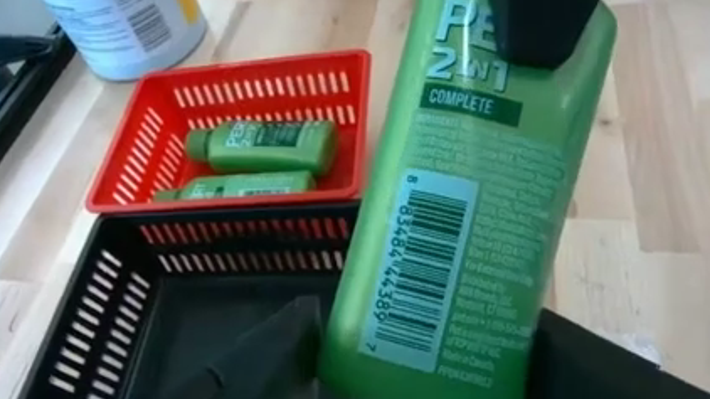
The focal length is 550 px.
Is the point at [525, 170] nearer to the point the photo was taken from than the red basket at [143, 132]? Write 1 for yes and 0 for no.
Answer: 1
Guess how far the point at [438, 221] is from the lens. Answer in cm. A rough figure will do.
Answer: around 9 centimeters
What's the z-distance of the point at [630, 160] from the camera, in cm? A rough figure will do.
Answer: around 32 centimeters
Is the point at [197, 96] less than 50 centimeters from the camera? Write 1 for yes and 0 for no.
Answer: 1
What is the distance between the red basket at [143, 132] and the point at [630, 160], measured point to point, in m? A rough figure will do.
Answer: around 0.30 meters
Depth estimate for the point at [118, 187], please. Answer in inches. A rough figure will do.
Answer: around 13 inches
